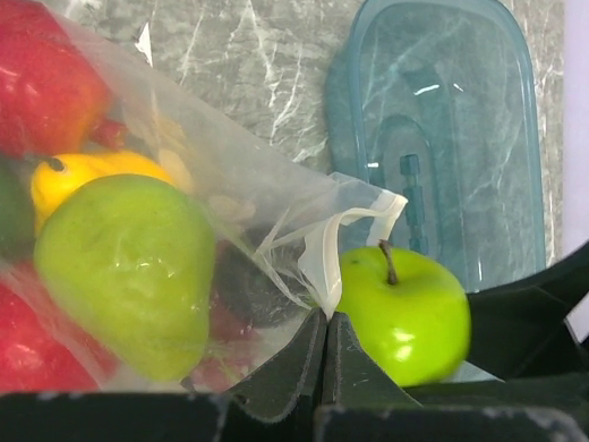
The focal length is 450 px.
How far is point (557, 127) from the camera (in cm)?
66.2
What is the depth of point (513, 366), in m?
0.246
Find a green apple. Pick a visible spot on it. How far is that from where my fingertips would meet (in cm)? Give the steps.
Where the fingertips would meet: at (331, 322), depth ≈ 14.9 cm
Green apple: at (404, 305), depth ≈ 18.2 cm
Forward = object depth - fingertip depth = 18.2 - 14.9 = 3.3 cm
Right of the fingertips ≈ 2.9 cm
Down from the fingertips ≈ -0.3 cm
Distance = √(forward² + right² + down²) = √(3.3² + 2.9² + (-0.3)²) = 4.4 cm
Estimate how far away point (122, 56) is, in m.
0.276
